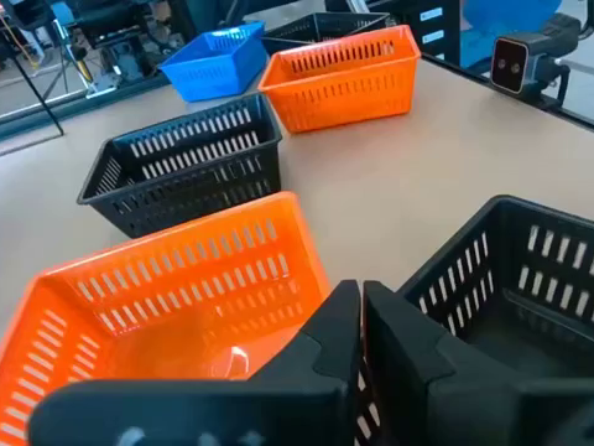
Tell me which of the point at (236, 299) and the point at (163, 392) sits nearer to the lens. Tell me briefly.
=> It looks like the point at (163, 392) is nearer.
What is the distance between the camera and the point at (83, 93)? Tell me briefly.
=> Its depth is about 26.5 inches.
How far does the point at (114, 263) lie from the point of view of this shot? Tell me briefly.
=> The point at (114, 263) sits about 9.0 inches away.
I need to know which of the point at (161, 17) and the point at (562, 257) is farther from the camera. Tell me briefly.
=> The point at (161, 17), it's more distant.
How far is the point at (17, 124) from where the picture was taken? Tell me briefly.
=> 25.1 inches, roughly.
